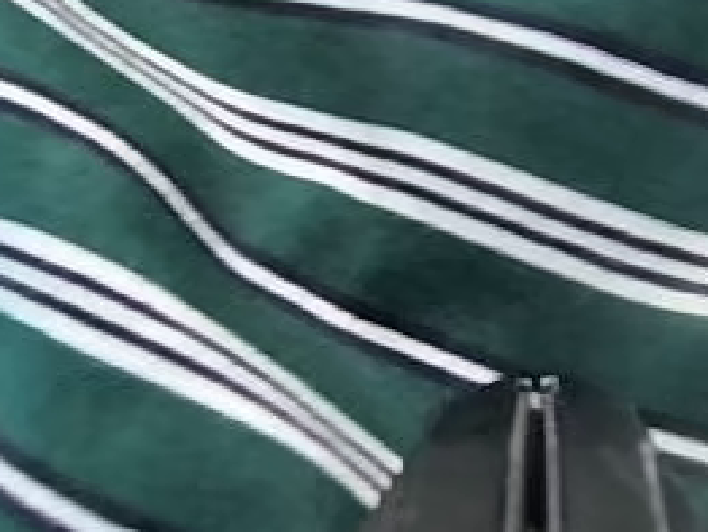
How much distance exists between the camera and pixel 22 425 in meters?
0.104

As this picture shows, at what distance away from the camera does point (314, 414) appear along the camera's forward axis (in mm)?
99

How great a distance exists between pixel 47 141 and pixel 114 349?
0.033m

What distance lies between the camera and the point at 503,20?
104 mm

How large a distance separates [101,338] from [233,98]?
3.6 cm

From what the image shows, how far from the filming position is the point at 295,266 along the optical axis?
0.349ft

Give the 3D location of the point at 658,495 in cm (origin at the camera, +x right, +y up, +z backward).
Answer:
(2.4, -1.8, -6.1)

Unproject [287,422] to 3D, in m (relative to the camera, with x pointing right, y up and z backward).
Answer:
(-0.008, -0.019, -0.099)

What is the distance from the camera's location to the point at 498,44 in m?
0.103

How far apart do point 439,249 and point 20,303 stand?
53 millimetres

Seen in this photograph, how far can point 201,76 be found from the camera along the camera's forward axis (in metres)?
0.120

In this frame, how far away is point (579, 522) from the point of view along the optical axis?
0.197ft

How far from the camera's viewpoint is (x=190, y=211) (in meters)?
0.113

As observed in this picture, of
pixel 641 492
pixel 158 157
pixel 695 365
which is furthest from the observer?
pixel 158 157

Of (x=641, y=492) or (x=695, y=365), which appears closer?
(x=641, y=492)

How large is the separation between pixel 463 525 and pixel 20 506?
2.35 inches

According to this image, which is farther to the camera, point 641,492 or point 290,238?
point 290,238

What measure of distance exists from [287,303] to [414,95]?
3.1 cm

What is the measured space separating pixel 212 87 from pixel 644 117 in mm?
59

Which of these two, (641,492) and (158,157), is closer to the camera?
(641,492)

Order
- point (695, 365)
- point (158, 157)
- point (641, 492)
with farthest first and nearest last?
point (158, 157) > point (695, 365) > point (641, 492)

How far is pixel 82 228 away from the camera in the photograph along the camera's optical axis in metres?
0.113

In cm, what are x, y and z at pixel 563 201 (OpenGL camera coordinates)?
(2.5, 0.8, -9.5)
